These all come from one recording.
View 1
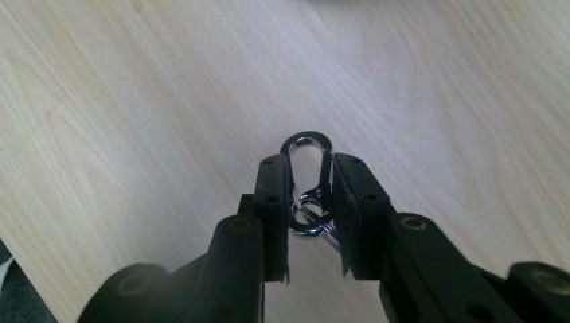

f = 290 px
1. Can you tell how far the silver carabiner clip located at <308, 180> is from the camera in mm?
165
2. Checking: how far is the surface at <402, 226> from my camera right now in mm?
70
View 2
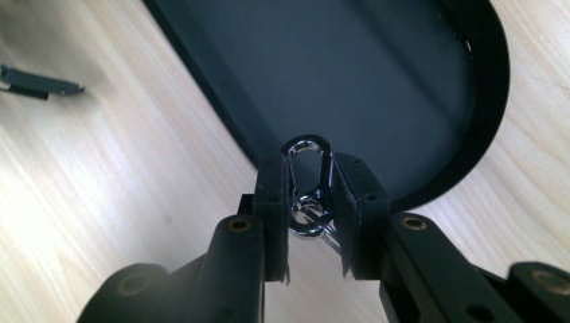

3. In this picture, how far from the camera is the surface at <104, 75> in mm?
205
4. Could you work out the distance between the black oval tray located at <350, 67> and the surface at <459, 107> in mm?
71
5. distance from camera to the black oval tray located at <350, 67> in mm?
187
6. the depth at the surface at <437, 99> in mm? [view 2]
182
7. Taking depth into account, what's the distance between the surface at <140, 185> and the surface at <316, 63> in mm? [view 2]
144
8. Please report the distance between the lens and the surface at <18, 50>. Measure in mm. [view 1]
172
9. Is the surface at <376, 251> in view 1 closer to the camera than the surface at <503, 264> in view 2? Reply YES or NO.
YES
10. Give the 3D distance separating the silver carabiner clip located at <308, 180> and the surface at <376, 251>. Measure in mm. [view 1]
88
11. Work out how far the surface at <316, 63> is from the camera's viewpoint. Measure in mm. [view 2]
188
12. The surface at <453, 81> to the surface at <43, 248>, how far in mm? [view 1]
256
